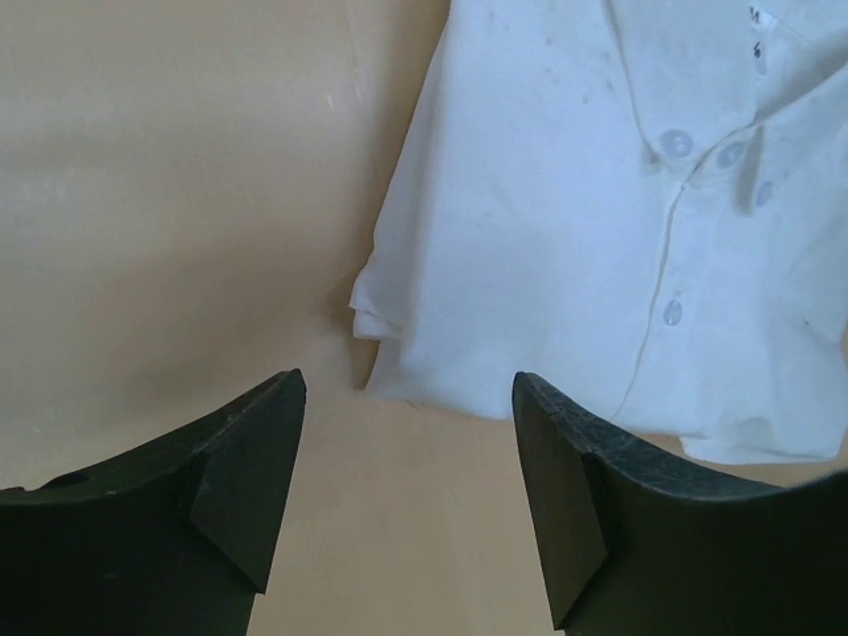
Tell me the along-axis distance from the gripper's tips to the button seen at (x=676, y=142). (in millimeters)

About 93 mm.

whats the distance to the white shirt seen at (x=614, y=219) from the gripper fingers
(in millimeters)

About 108 mm.

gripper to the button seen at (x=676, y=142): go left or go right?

Right.

